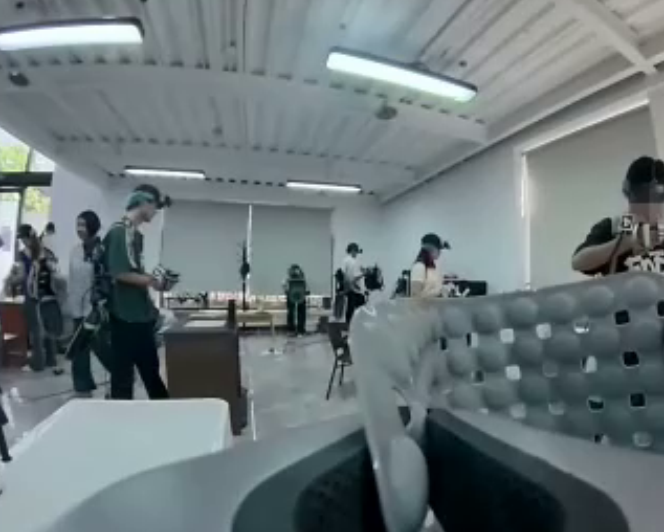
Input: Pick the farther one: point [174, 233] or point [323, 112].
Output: point [174, 233]
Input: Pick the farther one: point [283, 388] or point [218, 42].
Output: point [283, 388]
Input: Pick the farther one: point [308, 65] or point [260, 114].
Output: point [260, 114]
